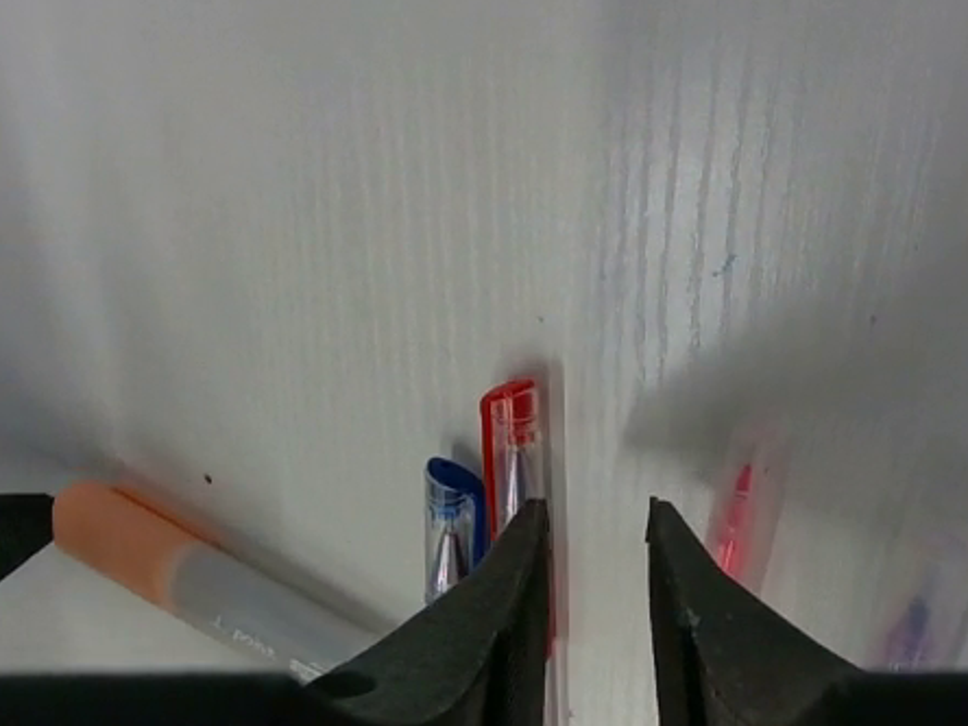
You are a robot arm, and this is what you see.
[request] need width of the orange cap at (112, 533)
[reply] Just about 2.1 cm.
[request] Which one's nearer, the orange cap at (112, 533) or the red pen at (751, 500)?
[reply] Should be the red pen.
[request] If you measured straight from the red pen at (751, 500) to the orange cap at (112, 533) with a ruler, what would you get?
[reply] roughly 18.0 cm
